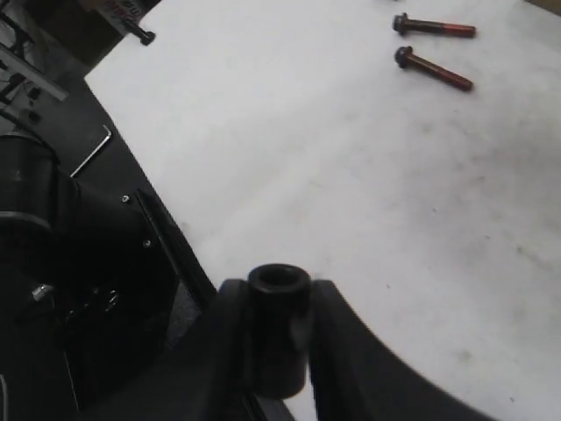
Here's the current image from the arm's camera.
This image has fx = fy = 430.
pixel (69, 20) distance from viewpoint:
209.8 centimetres
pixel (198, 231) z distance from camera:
43.1 centimetres
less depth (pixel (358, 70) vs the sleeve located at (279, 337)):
The sleeve located at (279, 337)
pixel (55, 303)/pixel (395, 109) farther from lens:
Pixel (55, 303)
